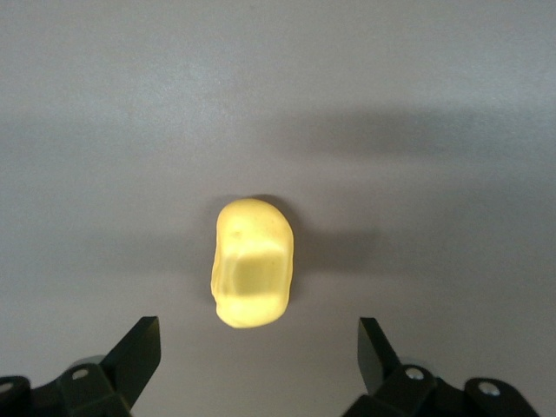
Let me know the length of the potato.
88 millimeters or so.
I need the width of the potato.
About 54 millimeters, judging by the image.
